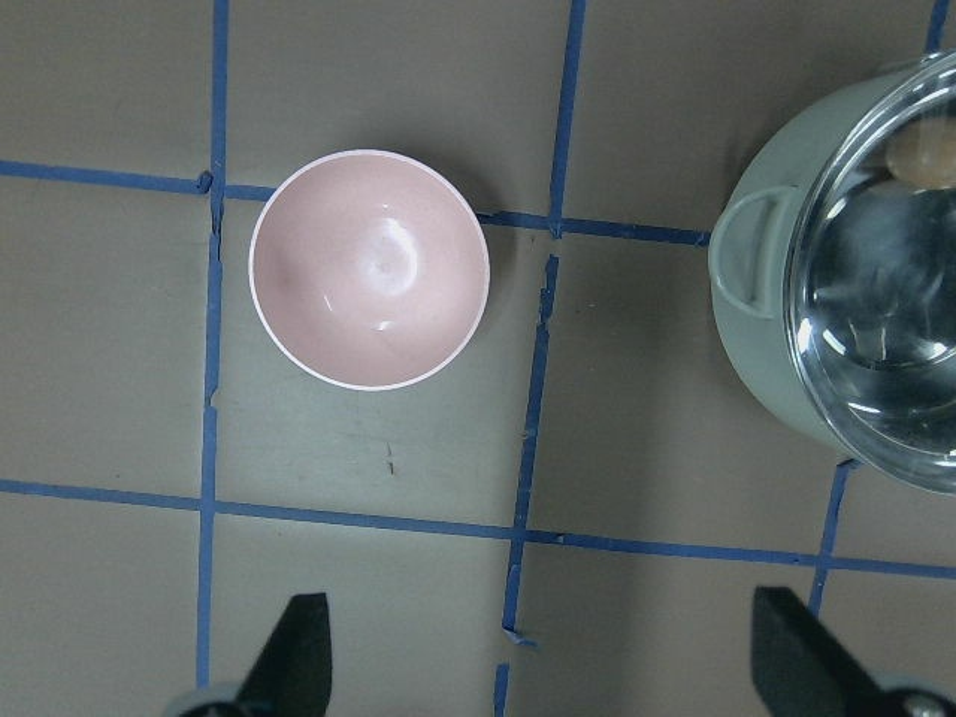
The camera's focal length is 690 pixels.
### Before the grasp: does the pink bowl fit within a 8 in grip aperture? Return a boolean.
True

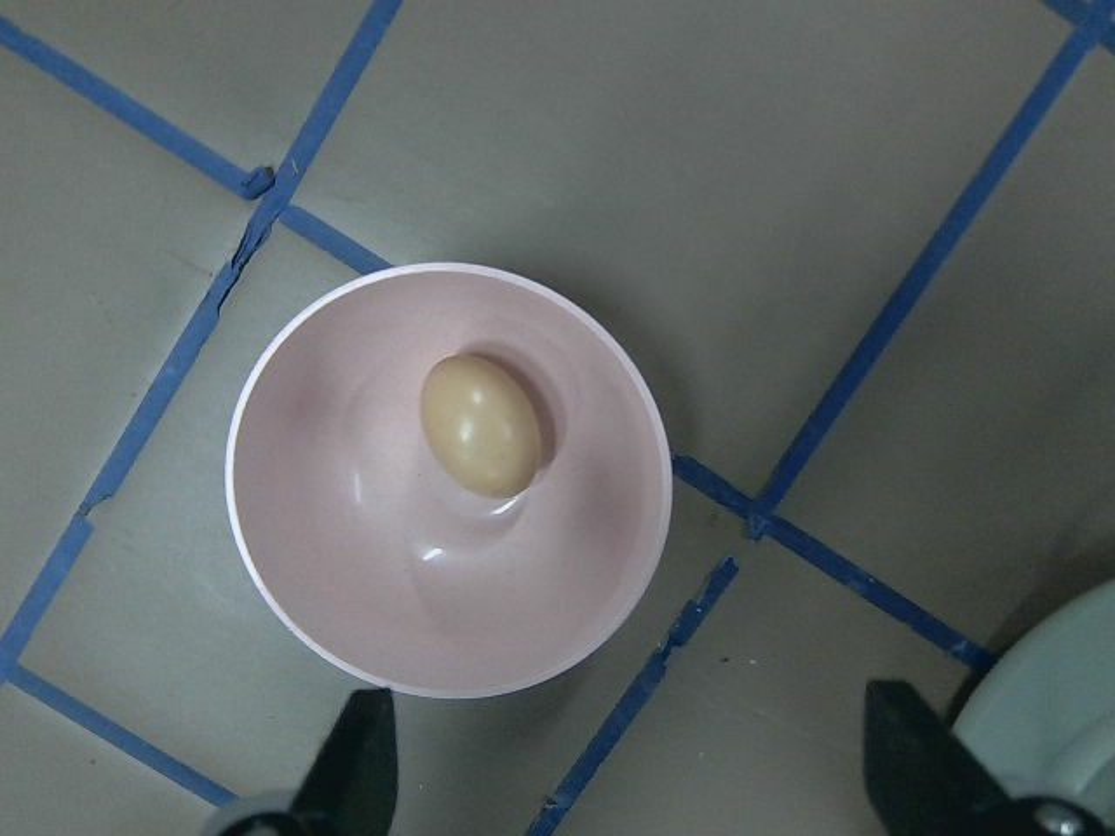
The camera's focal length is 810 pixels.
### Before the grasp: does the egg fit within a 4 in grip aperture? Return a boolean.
True

